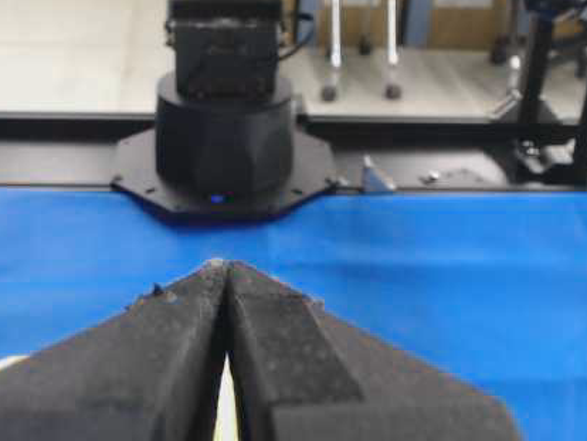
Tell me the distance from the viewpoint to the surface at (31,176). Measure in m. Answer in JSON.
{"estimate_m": 0.813}
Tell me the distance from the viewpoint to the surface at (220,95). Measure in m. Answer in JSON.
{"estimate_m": 0.719}
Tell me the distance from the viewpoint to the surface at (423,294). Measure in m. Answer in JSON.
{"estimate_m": 0.682}
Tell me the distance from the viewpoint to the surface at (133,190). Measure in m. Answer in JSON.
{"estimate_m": 0.754}
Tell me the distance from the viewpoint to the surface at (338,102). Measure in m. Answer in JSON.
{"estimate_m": 3.148}
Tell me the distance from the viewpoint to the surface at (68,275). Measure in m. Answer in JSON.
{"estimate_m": 0.672}
